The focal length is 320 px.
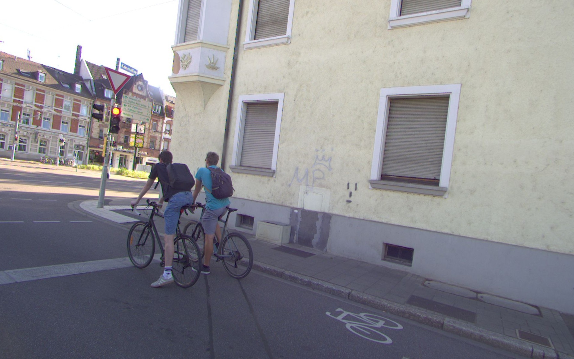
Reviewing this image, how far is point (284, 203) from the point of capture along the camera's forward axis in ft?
26.1

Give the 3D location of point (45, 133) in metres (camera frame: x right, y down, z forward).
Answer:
(-37.07, -6.81, 50.02)

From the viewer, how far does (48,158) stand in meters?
50.7

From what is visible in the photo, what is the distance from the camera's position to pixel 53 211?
8.86 m

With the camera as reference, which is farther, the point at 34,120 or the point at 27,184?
the point at 34,120

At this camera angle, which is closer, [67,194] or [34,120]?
[67,194]

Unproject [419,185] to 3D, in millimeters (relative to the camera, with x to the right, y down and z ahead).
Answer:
(2687, 113, 6398)

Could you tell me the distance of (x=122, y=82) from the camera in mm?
10417

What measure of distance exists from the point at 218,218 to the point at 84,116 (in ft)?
199

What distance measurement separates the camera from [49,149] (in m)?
50.9

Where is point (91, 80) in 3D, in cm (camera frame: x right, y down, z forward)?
(-3388, -1645, 5645)

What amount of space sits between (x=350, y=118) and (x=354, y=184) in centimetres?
142

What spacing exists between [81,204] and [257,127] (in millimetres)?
6793

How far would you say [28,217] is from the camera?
7.52m

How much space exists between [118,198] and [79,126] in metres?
53.3

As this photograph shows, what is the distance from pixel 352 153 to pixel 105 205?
8.64 m

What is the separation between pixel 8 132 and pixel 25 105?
4.40 meters

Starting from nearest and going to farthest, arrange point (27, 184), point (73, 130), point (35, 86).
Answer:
point (27, 184), point (35, 86), point (73, 130)

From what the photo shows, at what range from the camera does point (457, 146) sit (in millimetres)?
5972

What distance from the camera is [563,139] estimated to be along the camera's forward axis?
5166 mm

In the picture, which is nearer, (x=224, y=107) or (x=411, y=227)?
(x=411, y=227)

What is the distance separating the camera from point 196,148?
9820mm

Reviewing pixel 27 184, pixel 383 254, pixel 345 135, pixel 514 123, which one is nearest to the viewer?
pixel 514 123
